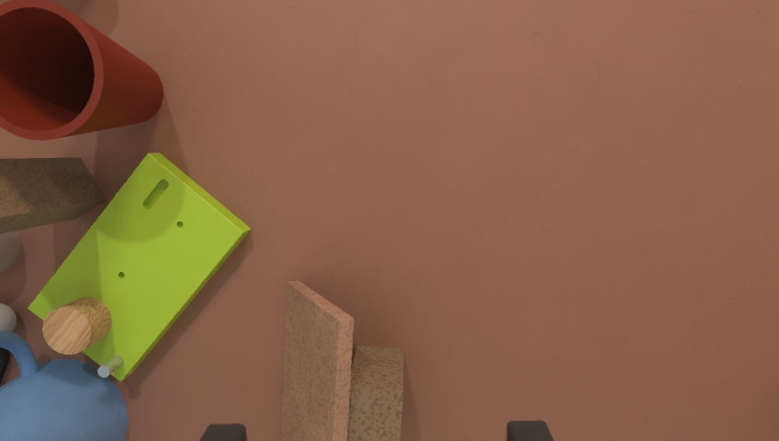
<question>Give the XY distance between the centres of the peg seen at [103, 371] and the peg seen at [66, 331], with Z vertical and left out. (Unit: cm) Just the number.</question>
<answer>3.3</answer>
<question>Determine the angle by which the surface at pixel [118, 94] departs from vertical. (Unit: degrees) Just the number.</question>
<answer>8</answer>
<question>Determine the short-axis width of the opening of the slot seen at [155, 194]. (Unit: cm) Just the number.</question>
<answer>0.6</answer>
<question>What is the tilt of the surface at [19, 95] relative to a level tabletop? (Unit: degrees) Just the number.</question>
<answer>82</answer>
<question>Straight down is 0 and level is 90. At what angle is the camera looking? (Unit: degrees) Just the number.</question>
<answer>8</answer>
